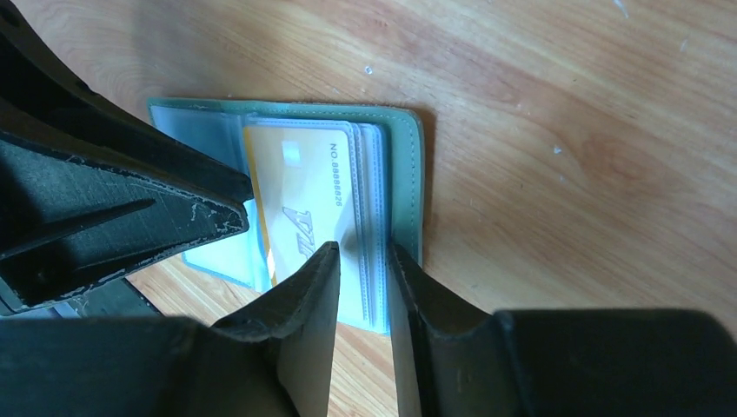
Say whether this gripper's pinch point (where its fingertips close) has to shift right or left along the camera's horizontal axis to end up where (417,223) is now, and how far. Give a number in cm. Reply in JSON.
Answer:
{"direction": "right", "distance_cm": 2.0}

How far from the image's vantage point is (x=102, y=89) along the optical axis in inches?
8.97

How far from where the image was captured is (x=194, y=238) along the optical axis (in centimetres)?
15.0

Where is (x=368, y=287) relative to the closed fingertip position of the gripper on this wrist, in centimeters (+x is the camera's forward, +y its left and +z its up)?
(0.7, -0.2, -1.7)

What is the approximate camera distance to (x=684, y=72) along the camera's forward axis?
0.09 m

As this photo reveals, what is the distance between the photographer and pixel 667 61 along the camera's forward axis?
0.303ft

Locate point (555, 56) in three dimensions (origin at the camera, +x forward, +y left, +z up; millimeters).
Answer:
(104, -54, 42)

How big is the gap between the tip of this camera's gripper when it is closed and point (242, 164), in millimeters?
73

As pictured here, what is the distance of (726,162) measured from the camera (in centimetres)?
9.3

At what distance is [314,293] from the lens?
0.303ft

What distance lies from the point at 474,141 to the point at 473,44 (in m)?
0.03

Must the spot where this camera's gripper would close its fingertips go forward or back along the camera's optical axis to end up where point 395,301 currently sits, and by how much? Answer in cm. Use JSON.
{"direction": "back", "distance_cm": 3.2}

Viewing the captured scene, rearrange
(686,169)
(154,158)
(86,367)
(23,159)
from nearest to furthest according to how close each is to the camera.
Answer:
(86,367)
(686,169)
(23,159)
(154,158)

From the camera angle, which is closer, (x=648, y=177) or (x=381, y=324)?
(x=648, y=177)

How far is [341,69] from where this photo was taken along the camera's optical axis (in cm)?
14.0

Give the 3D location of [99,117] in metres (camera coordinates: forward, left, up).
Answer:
(0.150, 0.108, 0.036)

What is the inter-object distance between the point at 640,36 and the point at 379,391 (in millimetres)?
184

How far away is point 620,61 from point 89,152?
16.5 centimetres

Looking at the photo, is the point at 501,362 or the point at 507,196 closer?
the point at 501,362

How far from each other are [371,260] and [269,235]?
0.172 ft

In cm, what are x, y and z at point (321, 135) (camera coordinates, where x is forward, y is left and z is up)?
(14.0, 1.6, 2.7)

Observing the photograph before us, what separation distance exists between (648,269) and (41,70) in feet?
0.73

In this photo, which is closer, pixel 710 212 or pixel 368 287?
pixel 710 212

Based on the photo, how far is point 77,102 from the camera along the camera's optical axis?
0.481 ft

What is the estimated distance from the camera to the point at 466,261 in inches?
5.57

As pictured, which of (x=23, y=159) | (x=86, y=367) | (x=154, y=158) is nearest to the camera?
(x=86, y=367)

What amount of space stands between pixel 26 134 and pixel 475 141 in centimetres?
14.4
